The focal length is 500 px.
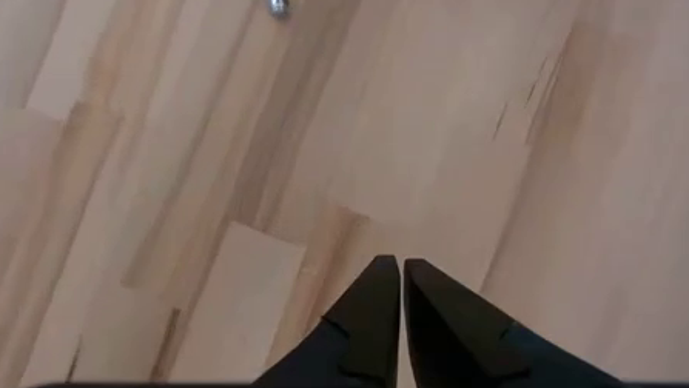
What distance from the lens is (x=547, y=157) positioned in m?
0.263

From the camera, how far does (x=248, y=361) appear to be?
0.256 m

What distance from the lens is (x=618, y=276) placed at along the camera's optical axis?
262 mm

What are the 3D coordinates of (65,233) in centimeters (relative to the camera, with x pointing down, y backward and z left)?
(2.0, -25.5, 14.2)

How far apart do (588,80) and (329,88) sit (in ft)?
0.455

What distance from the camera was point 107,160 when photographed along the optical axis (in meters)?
0.256

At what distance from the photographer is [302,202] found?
0.259 meters

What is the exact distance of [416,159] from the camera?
0.261 m

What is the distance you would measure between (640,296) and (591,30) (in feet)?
0.477

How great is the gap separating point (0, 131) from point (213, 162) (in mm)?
109

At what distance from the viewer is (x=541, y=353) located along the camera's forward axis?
0.064 metres

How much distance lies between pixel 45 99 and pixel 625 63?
12.02 inches

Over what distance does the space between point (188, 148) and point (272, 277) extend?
0.259 feet

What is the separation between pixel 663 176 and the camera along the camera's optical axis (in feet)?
0.867

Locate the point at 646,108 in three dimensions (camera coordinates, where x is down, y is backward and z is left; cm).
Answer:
(-4.6, -26.5, -16.3)

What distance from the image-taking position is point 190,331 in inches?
10.07

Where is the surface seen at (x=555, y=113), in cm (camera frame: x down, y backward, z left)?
(-4.3, -26.3, -11.3)

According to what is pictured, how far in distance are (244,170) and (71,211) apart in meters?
0.090
